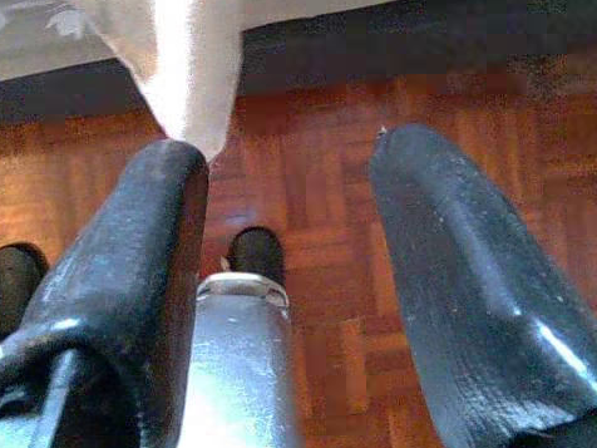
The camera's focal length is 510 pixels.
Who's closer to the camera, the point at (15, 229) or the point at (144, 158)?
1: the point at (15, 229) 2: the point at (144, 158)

2

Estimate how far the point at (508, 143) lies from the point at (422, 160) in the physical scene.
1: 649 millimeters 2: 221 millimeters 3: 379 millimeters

1

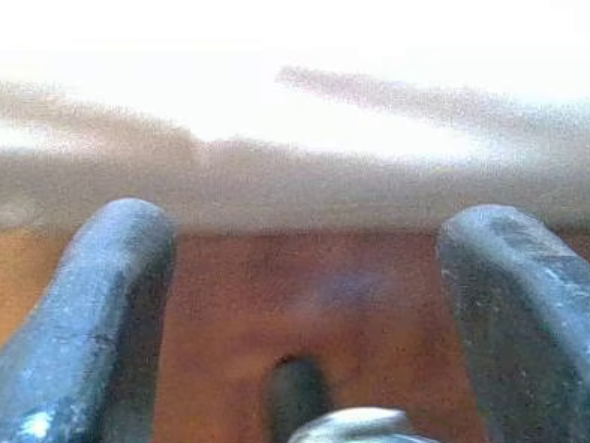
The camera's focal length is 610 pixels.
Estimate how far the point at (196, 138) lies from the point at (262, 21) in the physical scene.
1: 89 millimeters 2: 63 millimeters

2

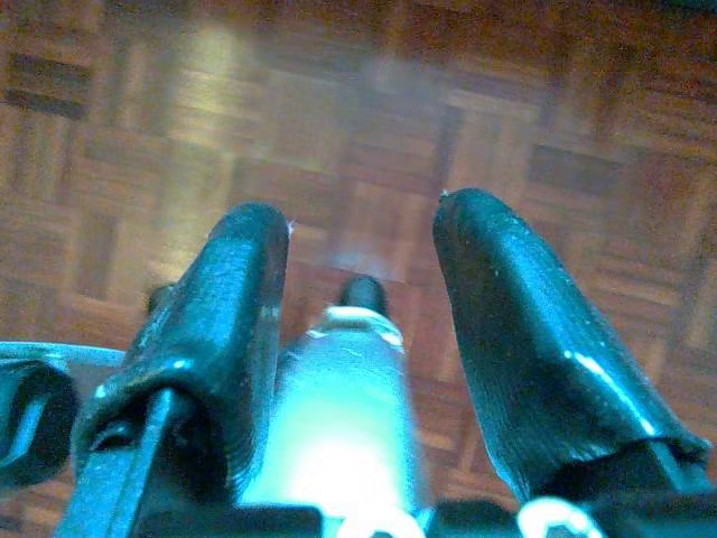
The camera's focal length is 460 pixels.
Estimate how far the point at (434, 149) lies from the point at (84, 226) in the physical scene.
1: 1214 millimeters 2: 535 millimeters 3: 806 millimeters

2

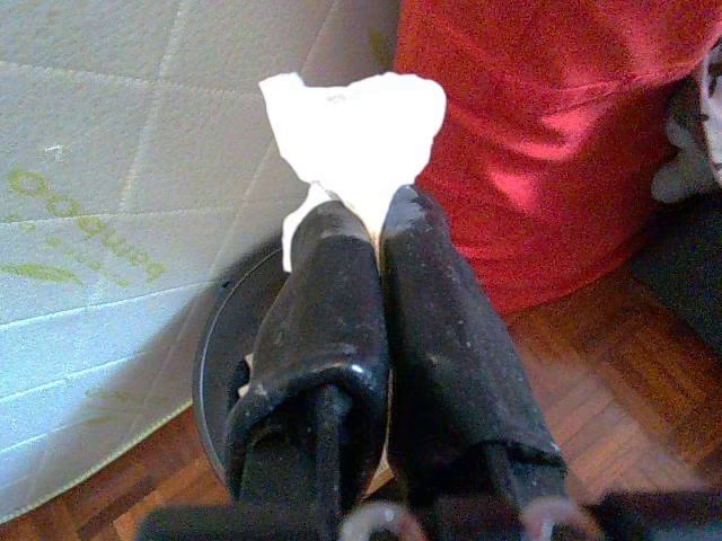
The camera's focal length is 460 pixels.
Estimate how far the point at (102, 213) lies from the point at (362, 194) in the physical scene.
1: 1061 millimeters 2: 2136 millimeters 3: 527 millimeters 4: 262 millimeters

4

